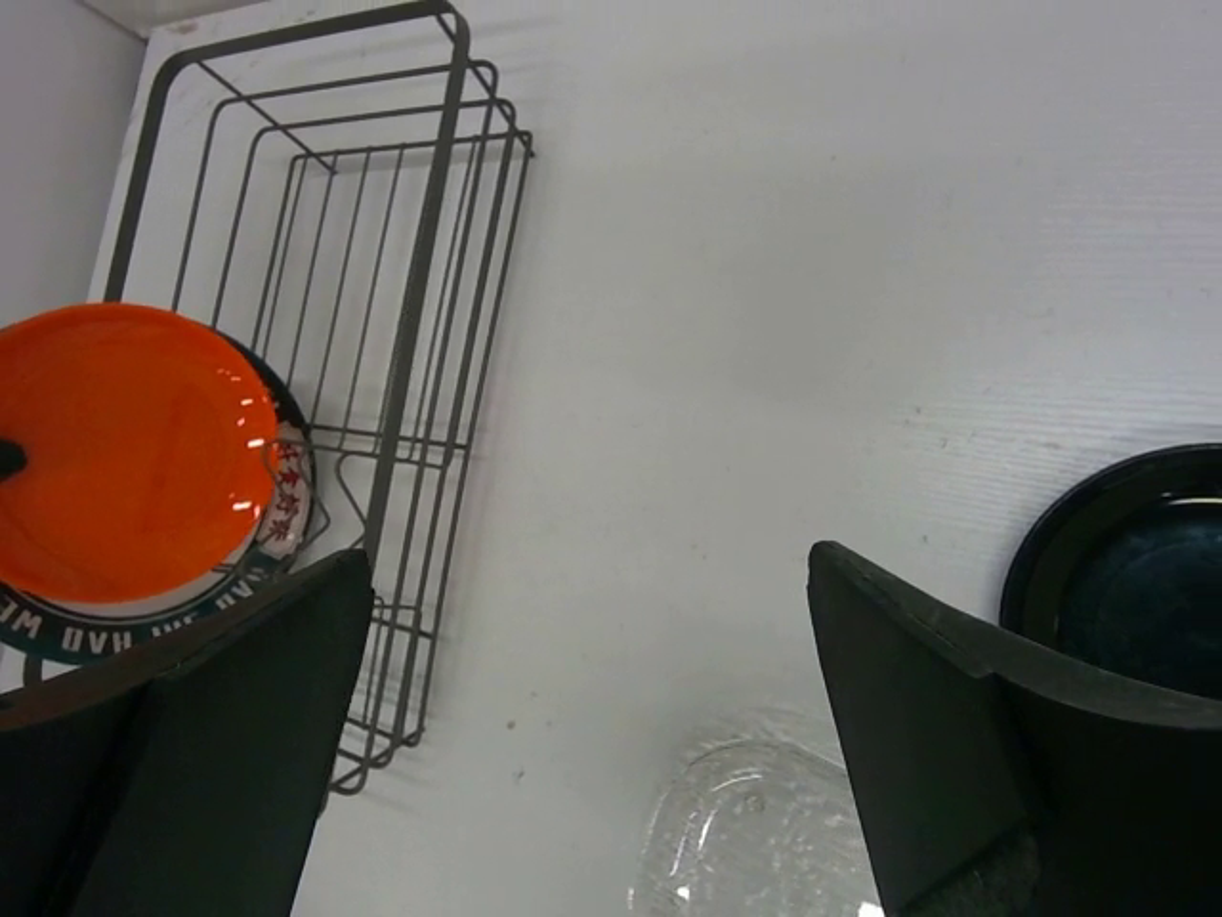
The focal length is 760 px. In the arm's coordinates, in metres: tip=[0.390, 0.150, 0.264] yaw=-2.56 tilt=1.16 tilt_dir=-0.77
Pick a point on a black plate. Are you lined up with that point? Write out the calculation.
Black plate: at (1114, 583)
Where the gripper would land, going straight down: (829, 605)
Offset right in the picture ≈ 0.114 m
Offset up in the picture ≈ 0.004 m
Picture right, in the arm's axes = (cos(yaw), sin(yaw)) = (cos(-2.56), sin(-2.56)) = (-0.836, -0.549)
Picture up, in the arm's axes = (-sin(yaw), cos(yaw)) = (0.549, -0.836)
Move = offset right × picture right + offset up × picture up = 0.114 × (-0.836, -0.549) + 0.004 × (0.549, -0.836) = (-0.093, -0.066) m
Goal = tip + move = (0.390, 0.150) + (-0.093, -0.066) = (0.297, 0.084) m
Length of the move = √((-0.093)² + (-0.066)²) = 0.114 m
Lined up (within 0.02 m)? 0.114 ≥ 0.02, so no
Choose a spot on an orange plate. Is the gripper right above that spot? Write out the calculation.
Orange plate: at (142, 421)
Where the gripper would land, going straight down: (829, 605)
Offset right in the picture ≈ -0.333 m
Offset up in the picture ≈ 0.105 m
Picture right, in the arm's axes = (cos(yaw), sin(yaw)) = (cos(-2.56), sin(-2.56)) = (-0.836, -0.549)
Picture up, in the arm's axes = (-sin(yaw), cos(yaw)) = (0.549, -0.836)
Move = offset right × picture right + offset up × picture up = -0.333 × (-0.836, -0.549) + 0.105 × (0.549, -0.836) = (0.336, 0.095) m
Goal = tip + move = (0.390, 0.150) + (0.336, 0.095) = (0.726, 0.245) m
Length of the move = √(0.336² + 0.095²) = 0.349 m
Lined up (within 0.02 m)? 0.349 ≥ 0.02, so no
